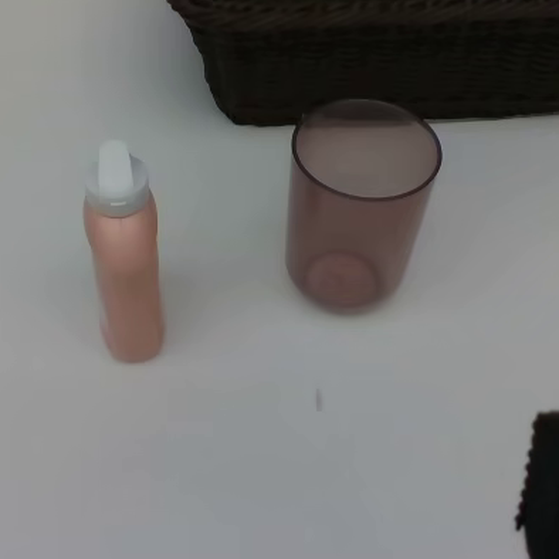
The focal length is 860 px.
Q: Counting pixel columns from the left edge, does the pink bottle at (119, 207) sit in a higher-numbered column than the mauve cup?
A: No.
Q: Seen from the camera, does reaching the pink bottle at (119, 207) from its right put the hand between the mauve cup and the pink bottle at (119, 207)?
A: Yes.
